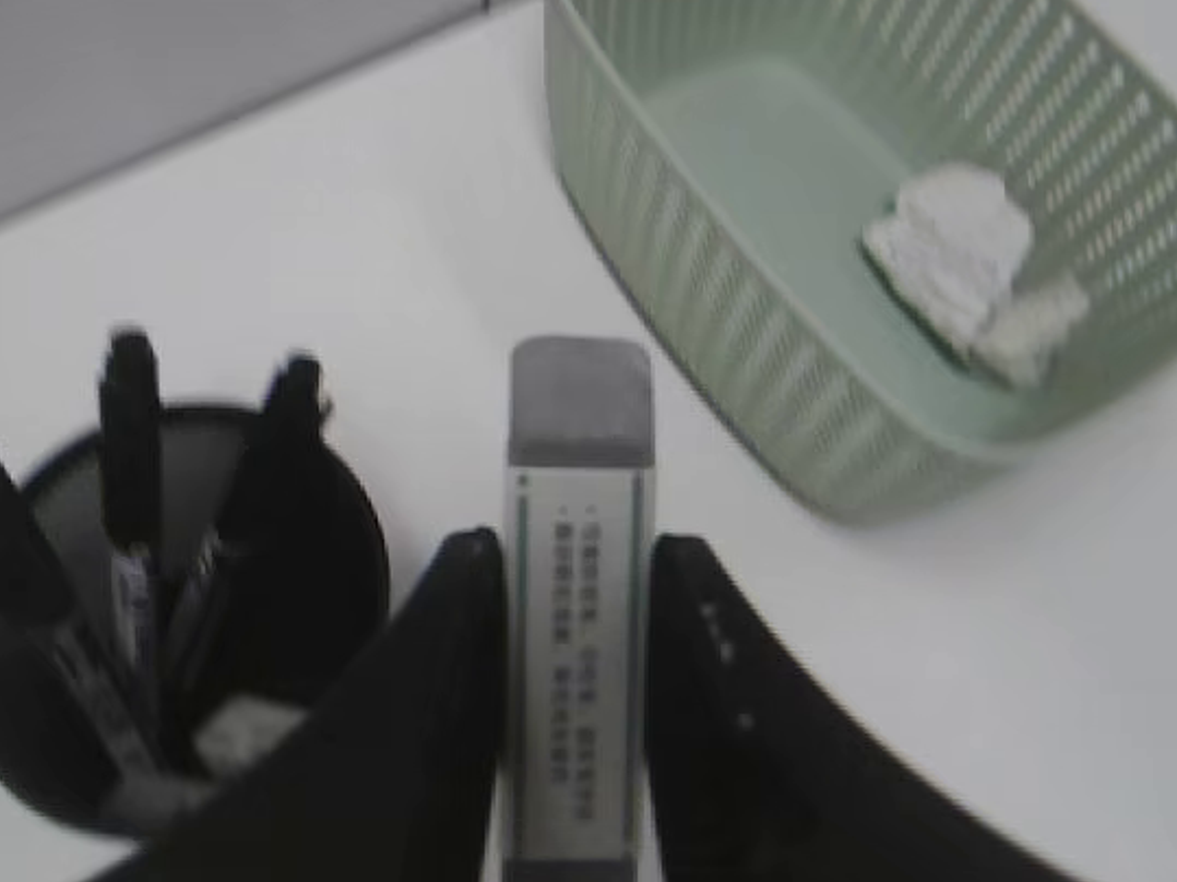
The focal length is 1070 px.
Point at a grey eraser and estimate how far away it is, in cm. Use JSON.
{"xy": [581, 391], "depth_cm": 11.3}
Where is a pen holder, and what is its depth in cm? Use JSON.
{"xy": [311, 599], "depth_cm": 23.7}
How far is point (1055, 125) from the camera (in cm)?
36.3
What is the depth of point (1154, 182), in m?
0.339
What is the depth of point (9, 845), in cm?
27.5
